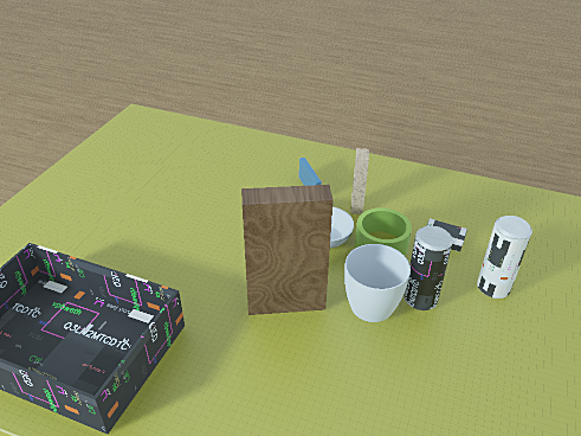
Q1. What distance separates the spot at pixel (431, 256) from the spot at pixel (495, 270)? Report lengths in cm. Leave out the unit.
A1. 13.1

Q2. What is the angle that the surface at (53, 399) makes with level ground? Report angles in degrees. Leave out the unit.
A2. 90

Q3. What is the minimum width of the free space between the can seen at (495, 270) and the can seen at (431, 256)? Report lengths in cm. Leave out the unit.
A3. 7.3

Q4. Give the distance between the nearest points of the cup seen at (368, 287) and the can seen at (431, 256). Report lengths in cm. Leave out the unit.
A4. 0.6

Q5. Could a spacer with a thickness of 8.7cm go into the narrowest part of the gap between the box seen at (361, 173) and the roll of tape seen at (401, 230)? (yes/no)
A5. No.

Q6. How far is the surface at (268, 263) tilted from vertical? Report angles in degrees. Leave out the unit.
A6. 0

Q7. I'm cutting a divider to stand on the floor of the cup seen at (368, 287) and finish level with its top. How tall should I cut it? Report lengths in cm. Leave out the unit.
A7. 8.0

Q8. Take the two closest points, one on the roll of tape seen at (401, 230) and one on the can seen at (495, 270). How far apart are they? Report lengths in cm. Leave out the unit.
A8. 12.5

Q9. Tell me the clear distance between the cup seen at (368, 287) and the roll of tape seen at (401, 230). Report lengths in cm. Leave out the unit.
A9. 5.1

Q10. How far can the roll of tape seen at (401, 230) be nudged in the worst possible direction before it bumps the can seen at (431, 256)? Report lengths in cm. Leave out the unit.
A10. 6.2

